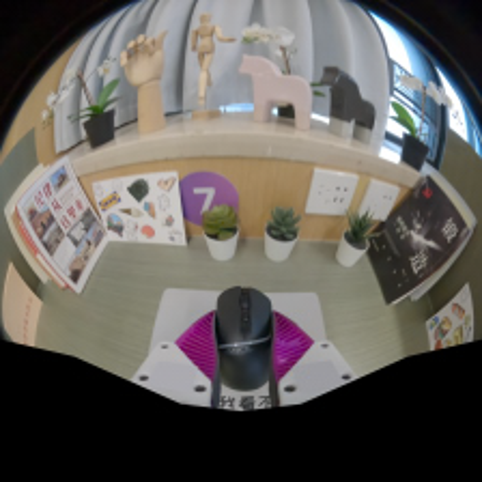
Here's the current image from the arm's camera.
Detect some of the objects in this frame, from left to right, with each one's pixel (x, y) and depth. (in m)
- sticker sheet: [136, 207]; 0.316 m
- purple round sign: [201, 192]; 0.308 m
- potted succulent: [220, 224]; 0.292 m
- pink horse figurine: [272, 87]; 0.240 m
- potted succulent: [280, 233]; 0.303 m
- potted succulent: [353, 244]; 0.312 m

